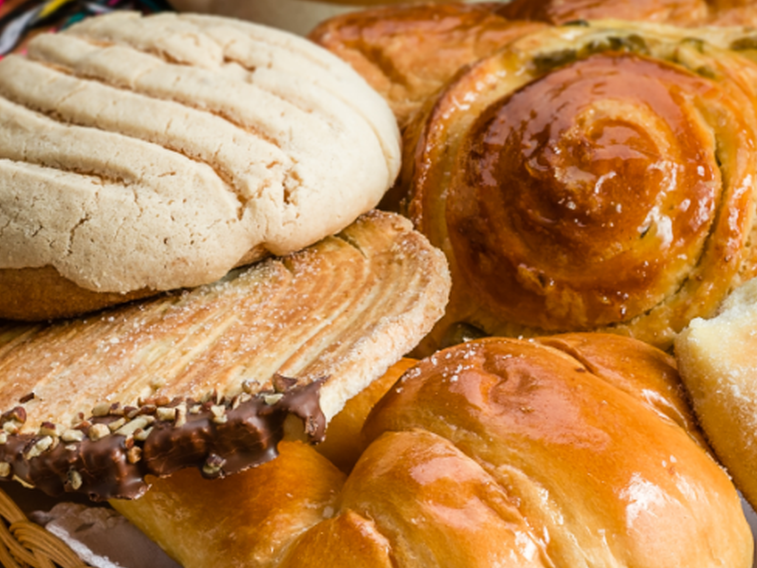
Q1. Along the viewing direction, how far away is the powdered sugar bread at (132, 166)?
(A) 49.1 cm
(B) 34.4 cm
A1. A

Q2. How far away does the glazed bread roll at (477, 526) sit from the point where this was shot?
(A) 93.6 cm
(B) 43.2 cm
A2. B

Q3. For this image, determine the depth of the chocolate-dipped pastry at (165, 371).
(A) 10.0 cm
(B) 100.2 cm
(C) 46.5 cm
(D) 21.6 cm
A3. C

